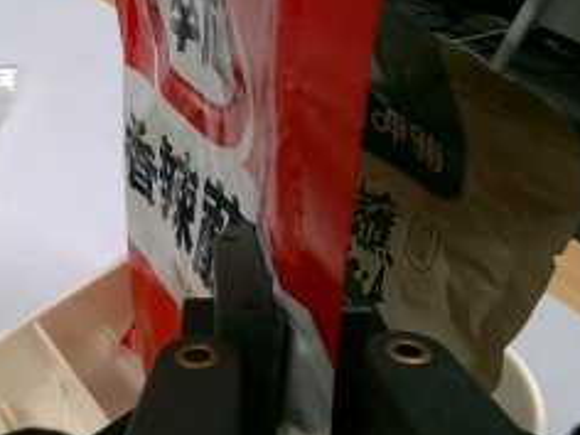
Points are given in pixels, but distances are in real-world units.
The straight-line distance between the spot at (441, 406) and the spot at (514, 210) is 5.9 cm.
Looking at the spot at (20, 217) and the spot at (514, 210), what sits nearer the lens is the spot at (514, 210).
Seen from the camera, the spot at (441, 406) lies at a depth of 6.4 cm.
